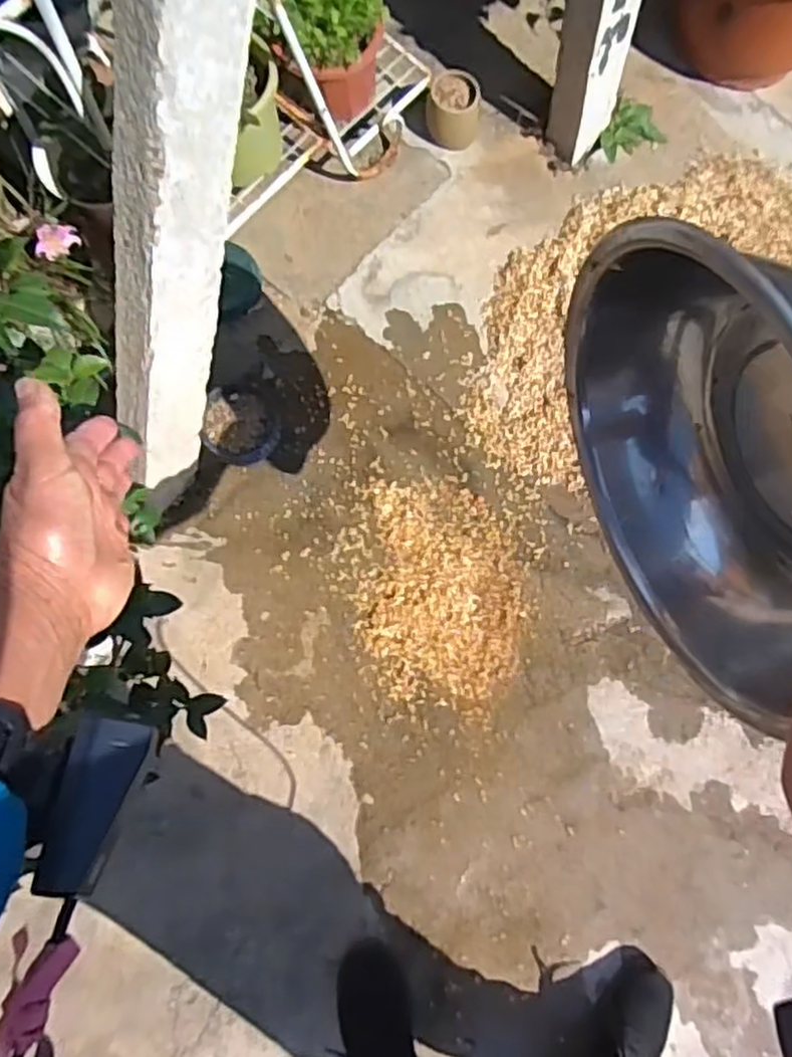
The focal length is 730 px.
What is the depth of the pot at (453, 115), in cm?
117.4
